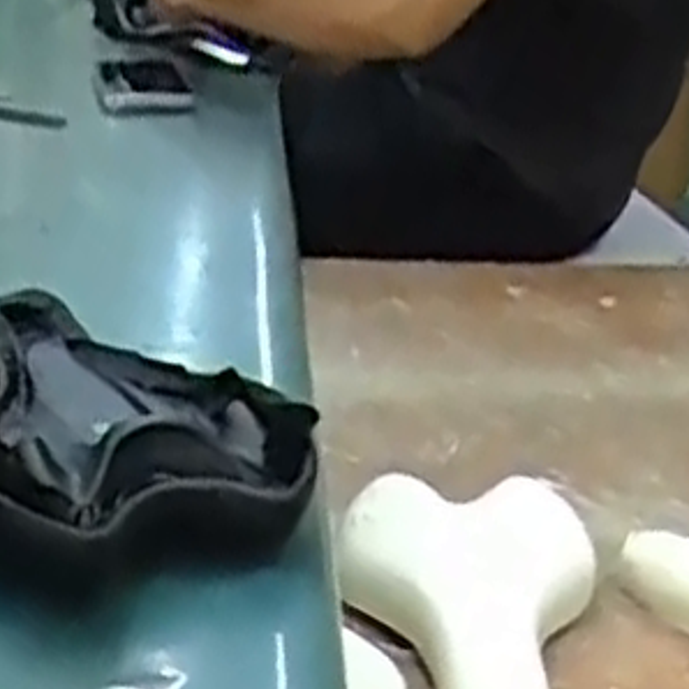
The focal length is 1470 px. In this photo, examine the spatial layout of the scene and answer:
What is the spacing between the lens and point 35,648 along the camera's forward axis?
1.792 feet

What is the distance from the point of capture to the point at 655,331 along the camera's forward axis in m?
1.552

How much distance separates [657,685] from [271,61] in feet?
2.806

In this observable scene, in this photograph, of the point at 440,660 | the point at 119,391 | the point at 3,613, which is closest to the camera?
the point at 3,613

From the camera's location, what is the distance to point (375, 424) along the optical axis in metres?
1.111

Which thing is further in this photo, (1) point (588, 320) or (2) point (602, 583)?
(1) point (588, 320)

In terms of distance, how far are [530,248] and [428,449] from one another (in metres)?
0.672

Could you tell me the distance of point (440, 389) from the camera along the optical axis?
47.56 inches

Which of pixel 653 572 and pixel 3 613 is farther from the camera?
pixel 653 572

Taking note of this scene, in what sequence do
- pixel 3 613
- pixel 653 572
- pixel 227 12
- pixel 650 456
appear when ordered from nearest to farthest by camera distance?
pixel 3 613
pixel 653 572
pixel 650 456
pixel 227 12

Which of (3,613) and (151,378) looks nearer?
(3,613)

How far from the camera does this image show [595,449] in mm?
1155

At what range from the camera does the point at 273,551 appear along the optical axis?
0.602 meters

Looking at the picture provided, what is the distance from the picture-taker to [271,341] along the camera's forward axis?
960mm

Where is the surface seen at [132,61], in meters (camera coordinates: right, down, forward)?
(-0.224, -0.298, 1.583)

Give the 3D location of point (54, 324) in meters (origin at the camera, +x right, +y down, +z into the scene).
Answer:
(-0.146, -0.010, 0.739)

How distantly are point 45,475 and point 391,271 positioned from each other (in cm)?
94.2

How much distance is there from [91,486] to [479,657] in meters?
0.319

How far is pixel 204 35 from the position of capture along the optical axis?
1.526 metres

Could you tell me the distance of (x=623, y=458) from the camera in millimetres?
1147

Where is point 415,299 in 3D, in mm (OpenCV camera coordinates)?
(71, -44, 1482)

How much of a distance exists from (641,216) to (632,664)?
1.018m

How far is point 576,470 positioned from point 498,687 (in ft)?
1.151
